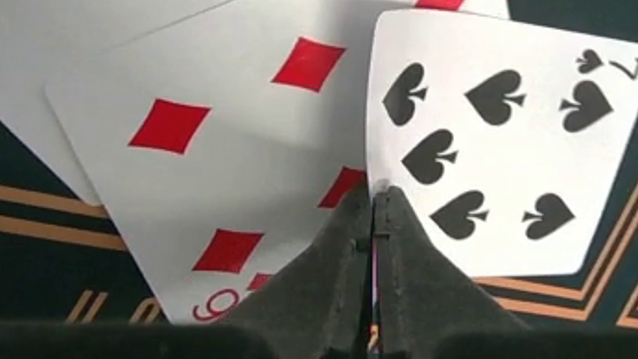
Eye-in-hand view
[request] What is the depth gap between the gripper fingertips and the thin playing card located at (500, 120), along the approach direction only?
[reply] About 2.1 cm
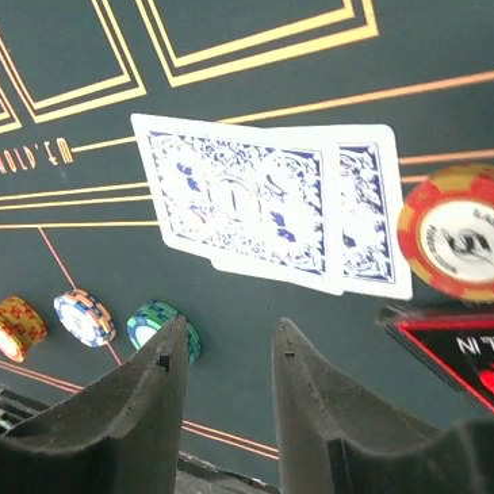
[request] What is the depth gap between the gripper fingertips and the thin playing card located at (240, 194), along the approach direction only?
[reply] About 6.7 cm
